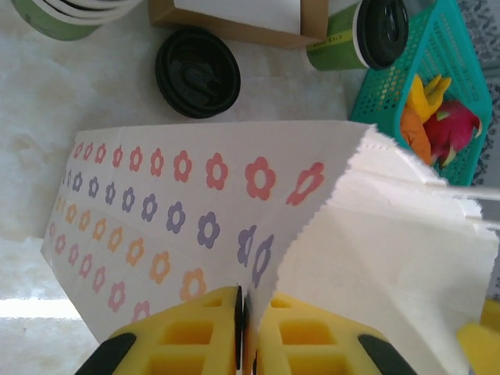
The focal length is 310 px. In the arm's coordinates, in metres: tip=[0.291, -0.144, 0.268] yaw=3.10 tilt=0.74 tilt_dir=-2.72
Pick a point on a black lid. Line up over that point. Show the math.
Black lid: pixel (198, 80)
Going straight down, the gripper lands at: (194, 269)
Error right in the picture ≈ 0.120 m
Error up in the picture ≈ 0.115 m
Picture right, in the arm's axes = (cos(yaw), sin(yaw)) = (cos(3.10), sin(3.10)) = (-0.999, 0.042)
Picture up, in the arm's axes = (-sin(yaw), cos(yaw)) = (-0.042, -0.999)
Move = error right * picture right + error up * picture up = 0.120 * (-0.999, 0.042) + 0.115 * (-0.042, -0.999) = (-0.125, -0.110) m
New position = tip + move = (0.291, -0.144) + (-0.125, -0.110) = (0.166, -0.254) m
Distance to move = sqrt((-0.125)^2 + (-0.110)^2) = 0.167 m
Lined up already (within 0.02 m)? 0.167 >= 0.02, so no
